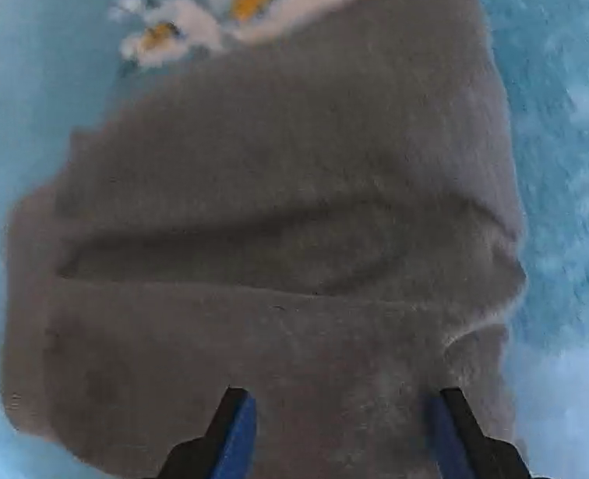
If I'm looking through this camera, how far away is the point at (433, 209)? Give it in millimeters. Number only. 173
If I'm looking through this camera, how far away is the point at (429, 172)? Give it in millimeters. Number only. 172
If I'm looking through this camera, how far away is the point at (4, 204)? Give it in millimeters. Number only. 332
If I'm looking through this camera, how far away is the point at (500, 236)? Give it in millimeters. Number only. 167
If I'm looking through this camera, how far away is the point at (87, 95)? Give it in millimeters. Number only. 298
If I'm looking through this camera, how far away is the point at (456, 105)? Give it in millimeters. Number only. 171
